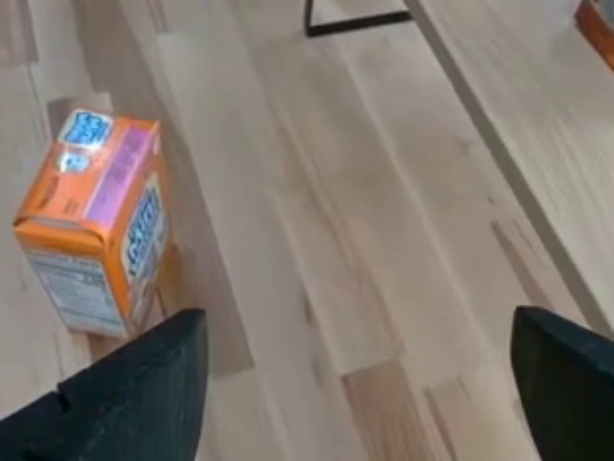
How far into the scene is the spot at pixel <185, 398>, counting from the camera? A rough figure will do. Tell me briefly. Maybe 9 cm.
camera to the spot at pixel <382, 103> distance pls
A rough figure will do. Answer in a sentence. The camera is 48 cm from the spot at pixel <382, 103>.
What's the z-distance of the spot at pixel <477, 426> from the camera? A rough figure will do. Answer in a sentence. The camera is 36 cm from the spot at pixel <477, 426>.
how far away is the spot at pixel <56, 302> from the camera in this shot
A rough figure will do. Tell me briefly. About 33 cm.
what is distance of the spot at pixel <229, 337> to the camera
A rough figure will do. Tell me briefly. Close to 38 cm.
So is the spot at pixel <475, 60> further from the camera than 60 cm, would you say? no
